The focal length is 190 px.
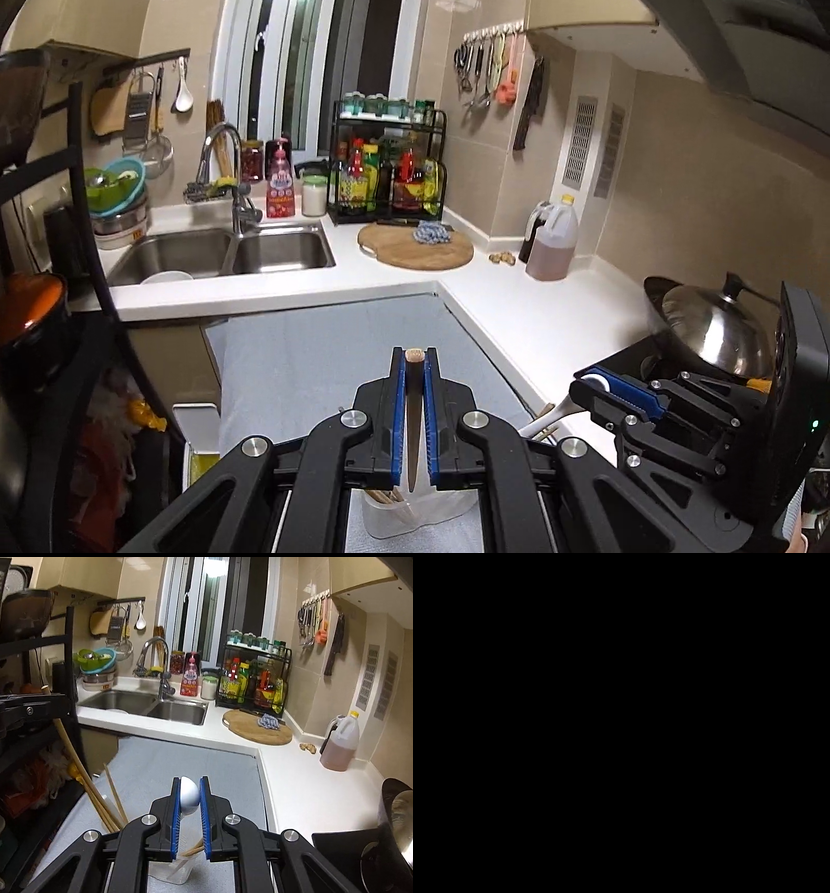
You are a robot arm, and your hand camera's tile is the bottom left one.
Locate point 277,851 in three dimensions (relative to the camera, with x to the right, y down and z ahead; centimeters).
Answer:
(3.1, 5.1, 6.2)

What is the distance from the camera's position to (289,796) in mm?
477

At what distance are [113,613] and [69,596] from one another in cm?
36.8

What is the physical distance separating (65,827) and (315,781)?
0.76m

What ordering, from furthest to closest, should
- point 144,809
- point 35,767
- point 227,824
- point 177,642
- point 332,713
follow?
point 177,642 > point 332,713 > point 35,767 > point 144,809 > point 227,824

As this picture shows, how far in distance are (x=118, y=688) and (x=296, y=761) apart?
1147 millimetres

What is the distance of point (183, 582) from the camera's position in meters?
1.06

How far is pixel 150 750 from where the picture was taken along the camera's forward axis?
668 mm

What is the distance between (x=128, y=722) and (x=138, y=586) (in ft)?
3.16

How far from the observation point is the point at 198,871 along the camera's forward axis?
0.30 meters

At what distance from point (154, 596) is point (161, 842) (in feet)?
4.39

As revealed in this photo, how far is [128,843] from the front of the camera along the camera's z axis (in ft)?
0.19

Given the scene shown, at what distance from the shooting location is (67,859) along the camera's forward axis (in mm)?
43

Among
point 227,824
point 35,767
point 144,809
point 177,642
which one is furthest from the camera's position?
point 177,642

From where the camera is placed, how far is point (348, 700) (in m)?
0.69

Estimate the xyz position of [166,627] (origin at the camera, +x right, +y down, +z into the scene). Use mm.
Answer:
(-271, -692, 1200)

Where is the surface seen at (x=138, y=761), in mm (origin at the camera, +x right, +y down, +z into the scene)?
(-229, 120, 600)

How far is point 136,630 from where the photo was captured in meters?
1.10

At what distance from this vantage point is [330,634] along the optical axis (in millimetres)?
600

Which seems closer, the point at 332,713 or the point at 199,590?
the point at 332,713

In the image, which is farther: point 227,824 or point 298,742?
point 298,742

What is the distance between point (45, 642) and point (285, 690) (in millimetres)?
1155

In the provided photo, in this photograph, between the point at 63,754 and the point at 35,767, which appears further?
the point at 63,754
